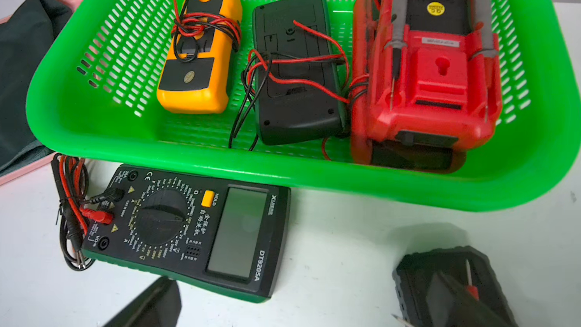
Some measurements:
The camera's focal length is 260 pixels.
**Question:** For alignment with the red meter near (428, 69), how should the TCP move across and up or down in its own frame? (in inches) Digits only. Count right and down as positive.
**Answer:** [+3.2, -2.0]

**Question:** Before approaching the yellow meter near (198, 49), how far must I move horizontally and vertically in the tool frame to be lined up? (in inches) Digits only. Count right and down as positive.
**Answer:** [-4.3, -1.8]

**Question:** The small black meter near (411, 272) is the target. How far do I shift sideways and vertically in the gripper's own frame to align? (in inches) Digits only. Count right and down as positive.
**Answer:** [+3.0, +2.8]

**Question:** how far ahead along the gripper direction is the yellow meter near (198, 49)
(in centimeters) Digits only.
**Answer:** 21.6

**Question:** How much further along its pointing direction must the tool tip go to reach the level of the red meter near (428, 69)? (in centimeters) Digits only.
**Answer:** 10.8

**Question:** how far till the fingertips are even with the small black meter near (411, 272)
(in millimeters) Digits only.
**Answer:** 63

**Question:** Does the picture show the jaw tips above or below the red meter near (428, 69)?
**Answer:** below

